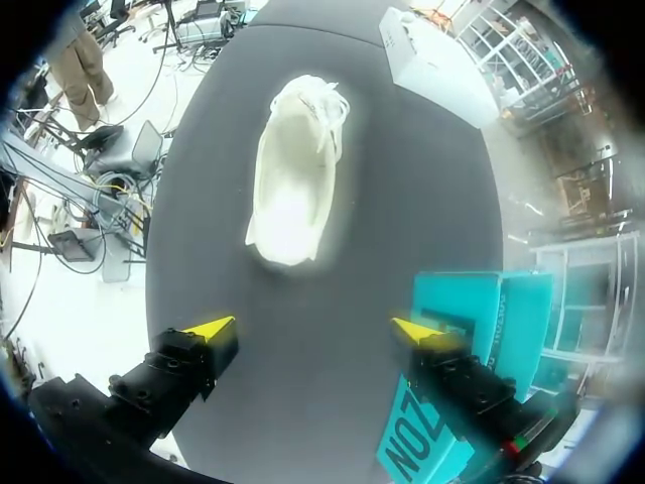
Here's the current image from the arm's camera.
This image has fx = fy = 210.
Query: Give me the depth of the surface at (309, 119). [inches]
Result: 7.5
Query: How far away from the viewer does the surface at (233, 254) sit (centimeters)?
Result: 26.0
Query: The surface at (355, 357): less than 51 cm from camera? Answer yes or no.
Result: Yes
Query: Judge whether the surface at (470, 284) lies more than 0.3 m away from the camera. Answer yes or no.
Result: No
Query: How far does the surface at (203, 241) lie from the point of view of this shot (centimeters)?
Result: 25.4
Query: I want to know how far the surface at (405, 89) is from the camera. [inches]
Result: 13.9
